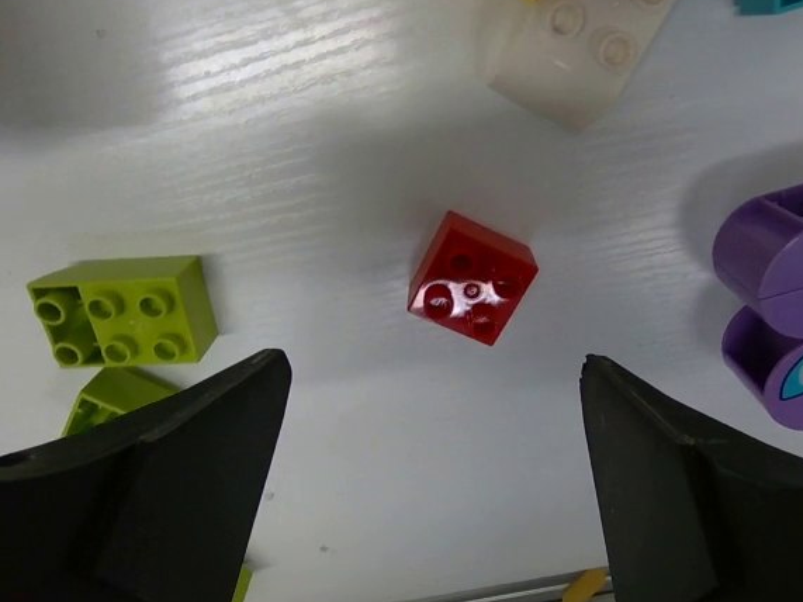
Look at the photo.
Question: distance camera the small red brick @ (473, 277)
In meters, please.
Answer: 0.173 m

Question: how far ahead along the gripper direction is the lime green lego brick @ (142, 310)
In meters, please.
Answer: 0.026 m

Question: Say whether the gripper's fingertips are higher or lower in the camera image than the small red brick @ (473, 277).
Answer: lower

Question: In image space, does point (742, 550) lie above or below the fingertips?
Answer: below

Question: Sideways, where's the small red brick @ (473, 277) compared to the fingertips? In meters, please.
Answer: 0.013 m to the right

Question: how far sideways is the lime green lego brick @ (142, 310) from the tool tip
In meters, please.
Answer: 0.091 m to the left

